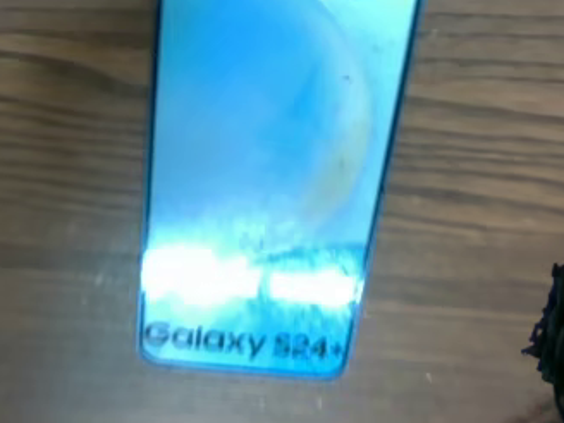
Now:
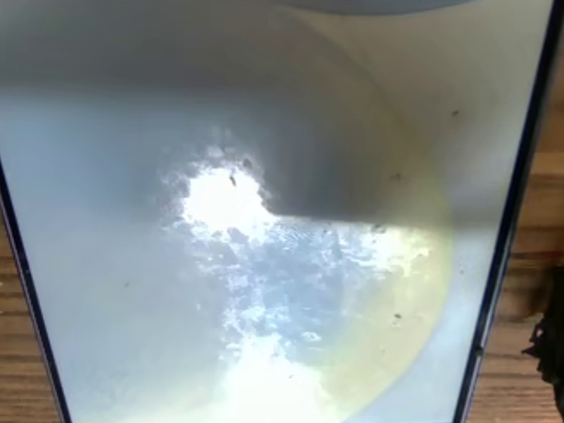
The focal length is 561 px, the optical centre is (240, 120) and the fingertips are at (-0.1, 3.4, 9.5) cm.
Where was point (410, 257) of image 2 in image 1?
[350, 124]
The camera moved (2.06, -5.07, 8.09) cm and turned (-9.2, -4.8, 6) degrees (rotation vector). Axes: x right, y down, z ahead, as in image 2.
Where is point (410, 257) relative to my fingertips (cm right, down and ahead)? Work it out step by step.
Match in image 1: (350, 124)
Lens distortion: small
With the camera's turn undone = (350, 124) rotated by (9.2, 4.8, -6) degrees = (397, 18)
Disparity in y = 18 - 257 = -239 px
Pixels from centre = 18 - 120 = -102 px
Depth = (focal length * move down - pixels from centre * move ahead) / disparity = (561 * (-5.07) - (-102) * 8.09) / (-239) = (-2844.27 - (-825.18)) / (-239) = -2019.09 / (-239) = 8.4 cm
Right of the camera = (x - centre x) * depth / focal length = (410 - 240) * 8.4 / 561 = 2.5 cm
Down from the camera = (y - centre y) * depth / focal length = (257 - 120) * 8.4 / 561 = 2.1 cm
From the fingertips = (right, down, depth) - fingertips = (2.5, 2.1, 8.4) - (-0.1, 3.4, 9.5) = (2.6, -1.3, -1.1) cm
Between the fingers? maybe
